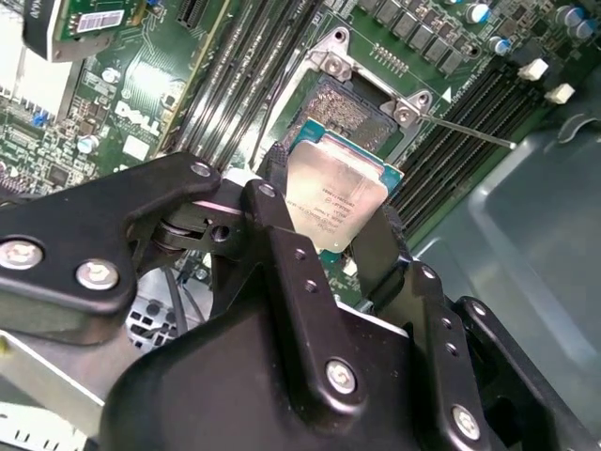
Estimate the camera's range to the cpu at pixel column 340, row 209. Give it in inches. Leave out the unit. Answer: 6.0
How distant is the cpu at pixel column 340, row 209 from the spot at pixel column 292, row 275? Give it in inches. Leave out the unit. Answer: 3.0
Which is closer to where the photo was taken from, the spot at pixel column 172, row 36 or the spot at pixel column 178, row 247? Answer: spot at pixel column 178, row 247
